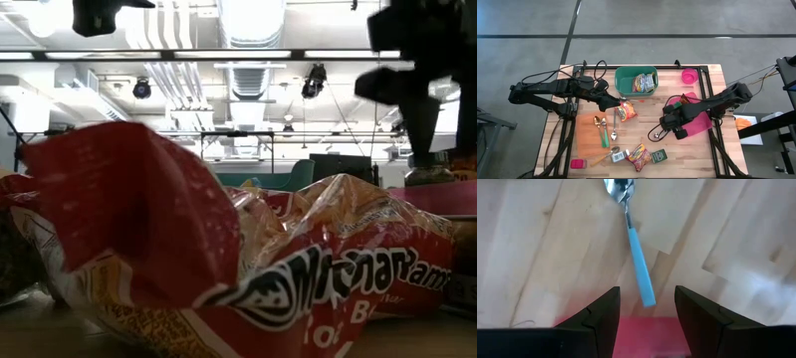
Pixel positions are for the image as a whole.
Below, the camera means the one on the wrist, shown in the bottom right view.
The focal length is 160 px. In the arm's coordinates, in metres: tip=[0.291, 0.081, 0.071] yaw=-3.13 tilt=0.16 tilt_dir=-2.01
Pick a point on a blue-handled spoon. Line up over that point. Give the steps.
Blue-handled spoon: pixel (636, 268)
Going straight down, the gripper lands at: (640, 270)
Error right in the image ~ -0.004 m
Error up in the image ~ 0.002 m
Image right, in the arm's axes = (cos(yaw), sin(yaw)) = (cos(-3.13), sin(-3.13)) = (-1.000, -0.012)
Image up, in the arm's axes = (-sin(yaw), cos(yaw)) = (0.012, -1.000)
Move = error right * image right + error up * image up = -0.004 * (-1.000, -0.012) + 0.002 * (0.012, -1.000) = (0.004, -0.002) m
New position = tip + move = (0.291, 0.081) + (0.004, -0.002) = (0.295, 0.079) m
Distance to move = sqrt(0.004**2 + (-0.002)**2) = 0.004 m
Lined up already (within 0.02 m)? 0.004 < 0.02, so yes
